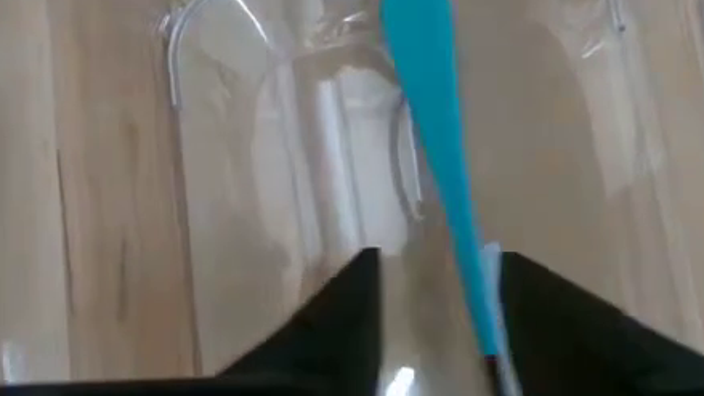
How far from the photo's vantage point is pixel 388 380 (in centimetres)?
15.3

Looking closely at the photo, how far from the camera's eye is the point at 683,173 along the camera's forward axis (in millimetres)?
142

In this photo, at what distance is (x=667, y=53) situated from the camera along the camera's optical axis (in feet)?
0.47

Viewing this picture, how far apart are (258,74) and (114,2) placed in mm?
57

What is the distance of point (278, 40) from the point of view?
16.6 cm

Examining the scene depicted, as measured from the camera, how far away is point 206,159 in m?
0.17

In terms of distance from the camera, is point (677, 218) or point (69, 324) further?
point (69, 324)

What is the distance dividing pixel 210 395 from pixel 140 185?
0.15 m

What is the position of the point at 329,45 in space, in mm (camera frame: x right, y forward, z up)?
(-7, 163, 48)

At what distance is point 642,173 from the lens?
0.472 ft

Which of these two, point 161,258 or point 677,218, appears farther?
point 161,258

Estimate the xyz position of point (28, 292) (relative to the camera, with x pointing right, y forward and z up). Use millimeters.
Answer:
(-102, 176, -30)

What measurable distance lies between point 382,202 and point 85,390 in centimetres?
12.4

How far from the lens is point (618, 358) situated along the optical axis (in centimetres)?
6.1

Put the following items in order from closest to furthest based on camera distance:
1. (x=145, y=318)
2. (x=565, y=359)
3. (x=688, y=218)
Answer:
(x=565, y=359), (x=688, y=218), (x=145, y=318)

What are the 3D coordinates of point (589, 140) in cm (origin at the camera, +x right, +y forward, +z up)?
(7.1, 14.7, 1.7)

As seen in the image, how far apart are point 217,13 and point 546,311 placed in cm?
14.1

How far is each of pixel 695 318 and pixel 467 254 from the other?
2.63 inches

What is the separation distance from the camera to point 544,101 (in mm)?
150

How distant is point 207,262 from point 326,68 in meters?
0.07

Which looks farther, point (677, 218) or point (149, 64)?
point (149, 64)

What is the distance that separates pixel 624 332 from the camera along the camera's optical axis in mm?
67

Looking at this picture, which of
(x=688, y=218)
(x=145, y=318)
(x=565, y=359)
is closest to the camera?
(x=565, y=359)
